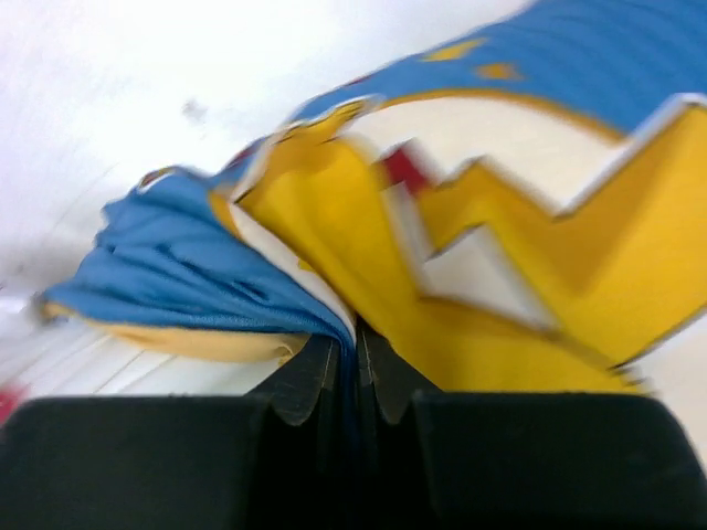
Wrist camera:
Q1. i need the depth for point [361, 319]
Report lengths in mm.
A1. About 134 millimeters from the camera.

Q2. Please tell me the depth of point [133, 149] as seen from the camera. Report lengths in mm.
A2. 298 millimeters.

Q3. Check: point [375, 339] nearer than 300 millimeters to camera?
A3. Yep

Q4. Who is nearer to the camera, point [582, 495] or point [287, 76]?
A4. I'd say point [582, 495].

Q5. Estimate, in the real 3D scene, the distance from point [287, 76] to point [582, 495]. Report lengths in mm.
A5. Roughly 314 millimeters.

